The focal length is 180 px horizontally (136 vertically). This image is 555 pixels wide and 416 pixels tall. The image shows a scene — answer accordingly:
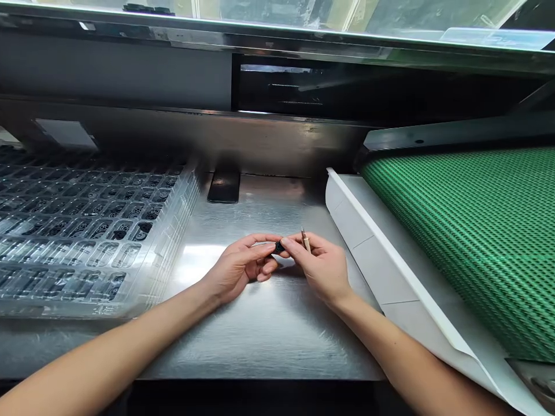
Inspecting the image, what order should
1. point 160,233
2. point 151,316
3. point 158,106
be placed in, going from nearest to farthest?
point 151,316 → point 160,233 → point 158,106

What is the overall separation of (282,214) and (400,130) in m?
0.350

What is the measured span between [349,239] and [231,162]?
1.406 feet

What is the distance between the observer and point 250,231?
15.98 inches

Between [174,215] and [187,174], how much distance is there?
0.143m

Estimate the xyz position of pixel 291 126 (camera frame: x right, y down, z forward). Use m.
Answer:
(0.030, -0.252, 0.426)

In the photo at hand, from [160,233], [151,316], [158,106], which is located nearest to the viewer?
[151,316]

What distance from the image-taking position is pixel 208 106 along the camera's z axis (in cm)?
37.9

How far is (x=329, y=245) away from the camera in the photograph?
0.944 feet

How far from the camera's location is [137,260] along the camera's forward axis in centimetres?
23.8

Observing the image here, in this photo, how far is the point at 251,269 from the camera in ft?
0.981

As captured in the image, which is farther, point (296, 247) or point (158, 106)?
point (158, 106)

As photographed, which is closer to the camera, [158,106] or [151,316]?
[151,316]

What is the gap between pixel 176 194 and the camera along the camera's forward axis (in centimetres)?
34.9

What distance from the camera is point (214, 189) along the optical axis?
46.1cm

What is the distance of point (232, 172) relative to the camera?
0.541 metres

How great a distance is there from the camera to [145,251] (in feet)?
0.806

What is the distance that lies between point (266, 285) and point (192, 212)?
0.851 ft

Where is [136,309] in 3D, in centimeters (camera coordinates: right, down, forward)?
(-18.2, 17.5, 20.7)

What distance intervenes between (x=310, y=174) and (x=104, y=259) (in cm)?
58.1

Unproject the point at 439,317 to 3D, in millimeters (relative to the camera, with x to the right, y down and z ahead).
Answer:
(179, 164, 242)

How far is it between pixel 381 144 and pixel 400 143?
3.8 centimetres
